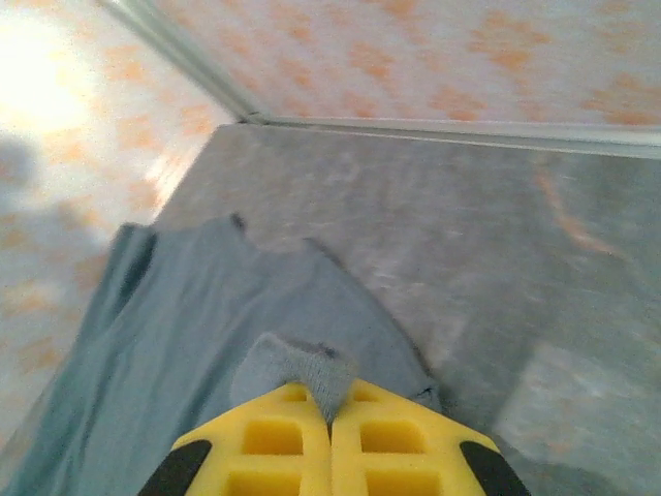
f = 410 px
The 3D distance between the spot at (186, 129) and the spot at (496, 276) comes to 56 centimetres.
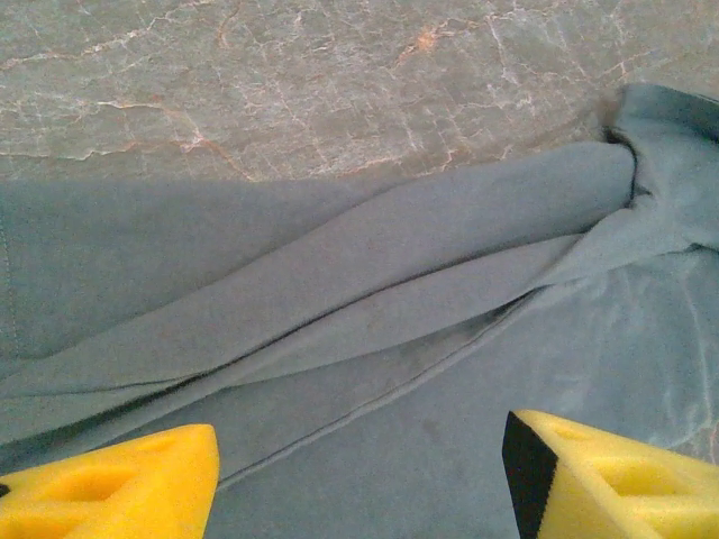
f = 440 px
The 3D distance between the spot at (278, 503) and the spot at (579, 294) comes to 22 centimetres.
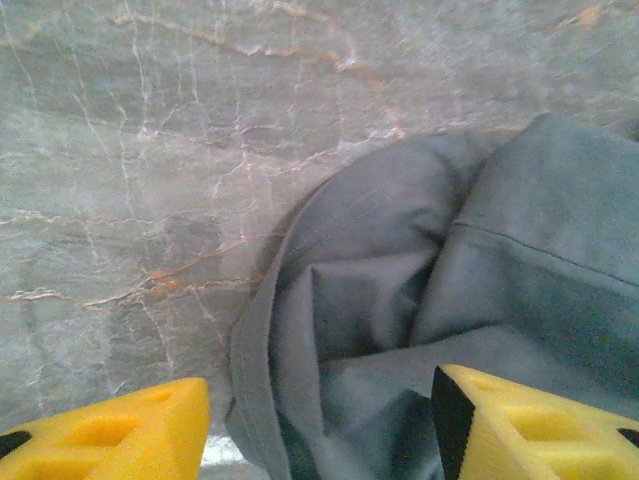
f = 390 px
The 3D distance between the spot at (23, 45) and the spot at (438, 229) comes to 18 centimetres.
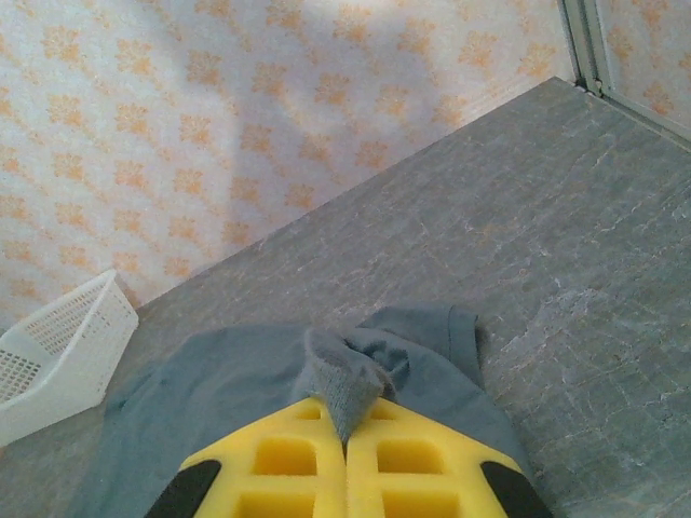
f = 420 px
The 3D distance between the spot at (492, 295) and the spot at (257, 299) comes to 36 centimetres.
